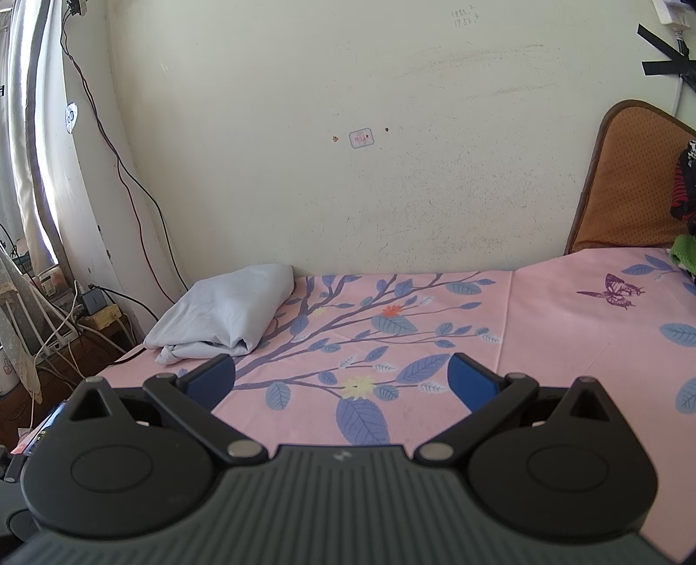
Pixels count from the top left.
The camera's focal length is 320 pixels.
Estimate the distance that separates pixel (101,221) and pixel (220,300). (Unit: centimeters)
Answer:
40.2
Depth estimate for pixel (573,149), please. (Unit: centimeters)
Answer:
29.2
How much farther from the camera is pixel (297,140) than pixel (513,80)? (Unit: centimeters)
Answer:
16.0
